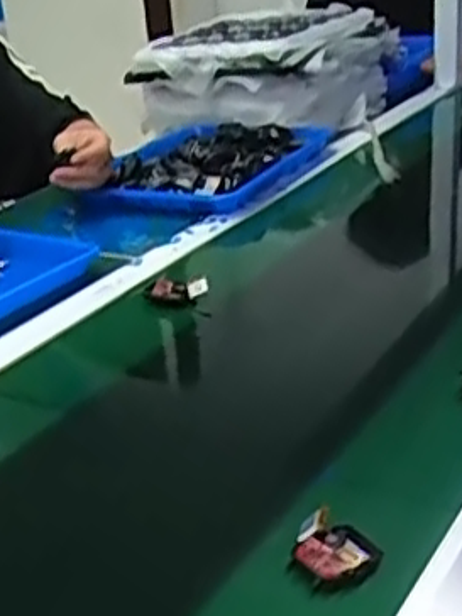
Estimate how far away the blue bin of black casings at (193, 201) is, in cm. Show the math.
Endpoints: (86, 196), (332, 133)
Actual size ~ 33.5 cm
Size in the image = sqrt((332 - 86)**2 + (196 - 133)**2) = 254 px
Focal length ~ 960 px
Depth = focal length * actual size / size in the image = 960 * 33.5 / 254 = 126.6 cm
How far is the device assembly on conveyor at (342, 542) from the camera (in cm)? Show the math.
Endpoints: (304, 520), (371, 574)
Actual size ~ 4.9 cm
Size in the image = sqrt((371 - 304)**2 + (574 - 520)**2) = 86 px
Depth = focal length * actual size / size in the image = 960 * 4.9 / 86 = 54.7 cm
